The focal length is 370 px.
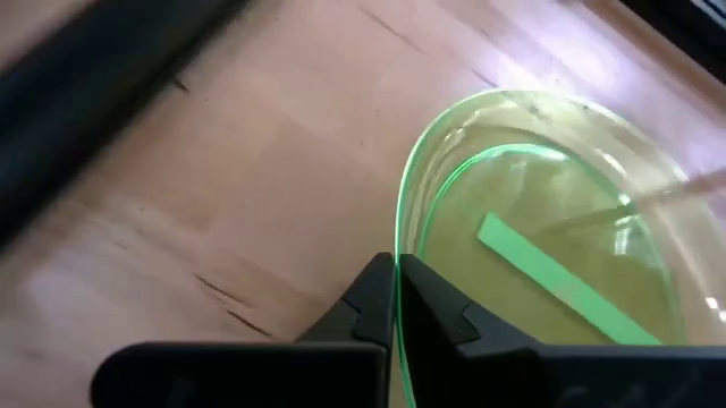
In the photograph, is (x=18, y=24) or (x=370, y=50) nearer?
(x=18, y=24)

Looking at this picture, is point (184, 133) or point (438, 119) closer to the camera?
point (184, 133)

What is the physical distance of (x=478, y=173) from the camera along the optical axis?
13.7 cm

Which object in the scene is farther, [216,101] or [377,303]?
[216,101]

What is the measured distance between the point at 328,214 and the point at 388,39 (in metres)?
0.075

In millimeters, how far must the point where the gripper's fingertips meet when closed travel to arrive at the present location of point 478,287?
33

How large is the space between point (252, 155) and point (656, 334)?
173mm

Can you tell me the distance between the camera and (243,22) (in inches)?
4.74

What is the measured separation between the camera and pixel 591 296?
0.142 m

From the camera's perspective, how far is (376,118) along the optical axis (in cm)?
13.1

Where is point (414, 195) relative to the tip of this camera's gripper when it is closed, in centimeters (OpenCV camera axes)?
(0.7, -2.3, 1.7)

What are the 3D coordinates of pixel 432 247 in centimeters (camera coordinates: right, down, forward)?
(2.3, 1.4, 12.3)

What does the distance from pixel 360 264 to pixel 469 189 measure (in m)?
0.050

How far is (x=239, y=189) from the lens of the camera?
4.23 inches

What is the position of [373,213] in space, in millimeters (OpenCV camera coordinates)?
(3, 2, 120)

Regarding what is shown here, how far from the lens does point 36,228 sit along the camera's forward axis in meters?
0.088

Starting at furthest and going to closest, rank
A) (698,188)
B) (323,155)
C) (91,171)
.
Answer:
(698,188) > (323,155) > (91,171)

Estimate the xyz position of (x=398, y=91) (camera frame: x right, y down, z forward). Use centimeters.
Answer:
(1.2, -4.3, 13.7)

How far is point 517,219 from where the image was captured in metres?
0.138

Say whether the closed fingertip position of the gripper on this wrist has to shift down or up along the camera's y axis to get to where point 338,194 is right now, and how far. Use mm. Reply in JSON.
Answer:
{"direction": "up", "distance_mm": 23}

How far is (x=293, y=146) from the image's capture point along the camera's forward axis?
0.116 m

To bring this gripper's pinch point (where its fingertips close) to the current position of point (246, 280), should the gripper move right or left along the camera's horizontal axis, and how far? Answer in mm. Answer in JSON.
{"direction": "left", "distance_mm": 43}

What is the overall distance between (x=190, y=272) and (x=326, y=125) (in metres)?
0.061

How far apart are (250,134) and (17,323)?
0.237ft

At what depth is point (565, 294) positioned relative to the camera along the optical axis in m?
0.138

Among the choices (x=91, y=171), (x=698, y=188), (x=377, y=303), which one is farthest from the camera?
(x=698, y=188)

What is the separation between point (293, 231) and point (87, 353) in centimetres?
5.7
